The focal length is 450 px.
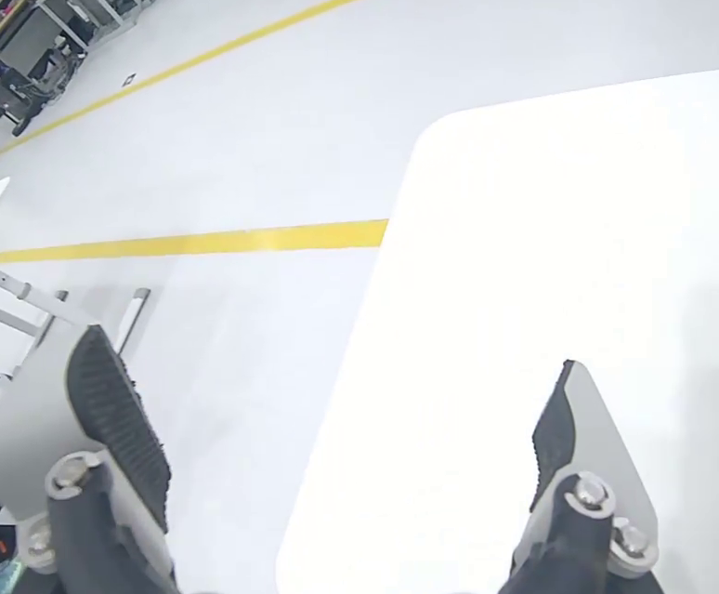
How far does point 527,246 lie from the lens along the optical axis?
0.441 metres

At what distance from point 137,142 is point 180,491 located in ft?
7.304

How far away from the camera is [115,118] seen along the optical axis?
3.087 meters

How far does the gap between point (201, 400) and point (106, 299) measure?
0.927 meters

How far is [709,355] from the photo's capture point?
32.6cm

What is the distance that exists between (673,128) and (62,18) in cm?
575.8

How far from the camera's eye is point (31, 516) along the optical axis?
0.256 feet

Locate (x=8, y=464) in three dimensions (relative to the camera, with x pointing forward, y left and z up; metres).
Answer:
(0.077, 0.067, -0.032)

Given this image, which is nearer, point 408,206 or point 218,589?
point 408,206

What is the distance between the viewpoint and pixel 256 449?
3.942 feet

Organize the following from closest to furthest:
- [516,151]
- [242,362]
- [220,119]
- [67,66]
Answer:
[516,151] < [242,362] < [220,119] < [67,66]

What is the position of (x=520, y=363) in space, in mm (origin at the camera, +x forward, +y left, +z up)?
(387, -140, -57)

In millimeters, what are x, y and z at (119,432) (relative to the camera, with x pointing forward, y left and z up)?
(94, 54, -30)

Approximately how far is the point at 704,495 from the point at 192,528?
1.242 metres

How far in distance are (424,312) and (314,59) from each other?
2007 millimetres

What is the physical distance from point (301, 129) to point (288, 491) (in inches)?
55.74

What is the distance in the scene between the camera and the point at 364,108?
1743 millimetres

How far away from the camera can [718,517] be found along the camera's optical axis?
0.274m

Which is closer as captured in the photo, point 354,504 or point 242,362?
point 354,504

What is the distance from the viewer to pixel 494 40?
62.27 inches

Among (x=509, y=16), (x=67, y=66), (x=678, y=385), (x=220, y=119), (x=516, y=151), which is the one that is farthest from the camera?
(x=67, y=66)

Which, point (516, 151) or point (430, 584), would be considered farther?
point (516, 151)

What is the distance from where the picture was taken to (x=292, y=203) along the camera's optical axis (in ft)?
5.472
